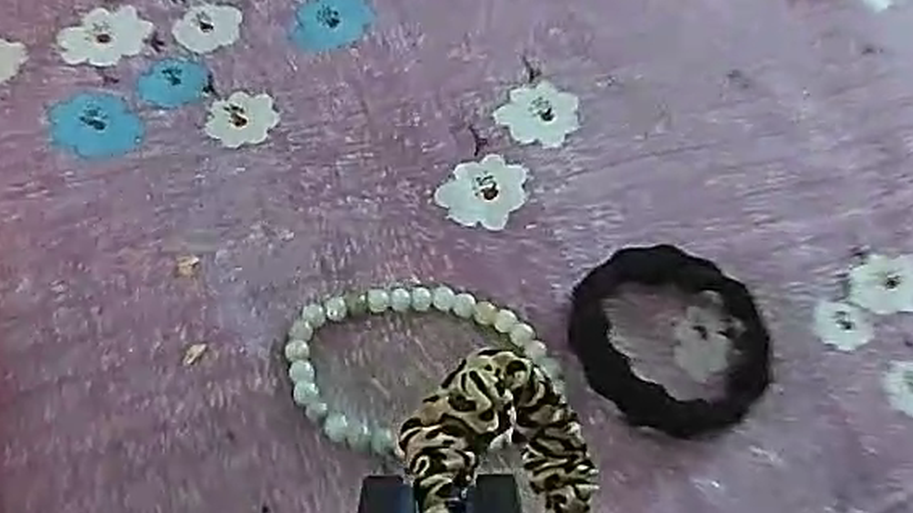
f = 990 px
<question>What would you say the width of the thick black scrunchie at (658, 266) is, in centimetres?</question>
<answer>Best guess: 5.7 cm.</answer>
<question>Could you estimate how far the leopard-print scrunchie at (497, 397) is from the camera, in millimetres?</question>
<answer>I'd say 139 mm.</answer>
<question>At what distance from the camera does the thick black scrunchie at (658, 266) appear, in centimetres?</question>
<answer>Approximately 26.7 cm.</answer>
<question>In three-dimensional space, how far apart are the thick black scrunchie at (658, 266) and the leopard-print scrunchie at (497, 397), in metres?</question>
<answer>They're about 0.139 m apart.</answer>
